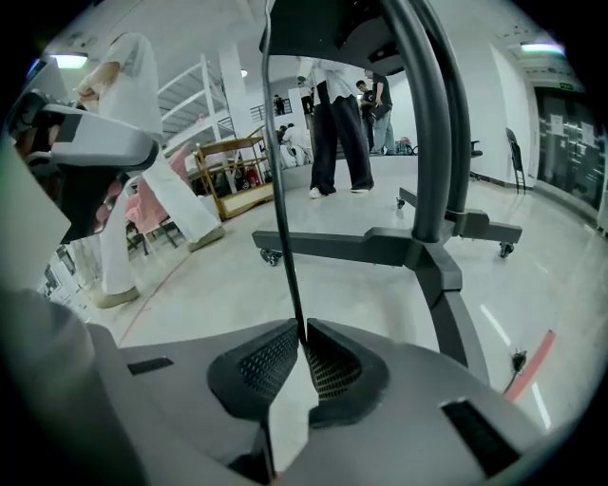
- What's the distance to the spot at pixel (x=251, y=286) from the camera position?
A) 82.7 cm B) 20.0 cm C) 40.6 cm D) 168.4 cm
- C)
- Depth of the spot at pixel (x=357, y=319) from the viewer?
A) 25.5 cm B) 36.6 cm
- A)
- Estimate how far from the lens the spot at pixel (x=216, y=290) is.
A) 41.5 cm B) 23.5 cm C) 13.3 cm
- A)
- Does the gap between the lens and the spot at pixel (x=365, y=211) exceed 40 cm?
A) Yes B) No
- A)
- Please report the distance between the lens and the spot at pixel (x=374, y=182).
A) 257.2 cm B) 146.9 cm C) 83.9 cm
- B)
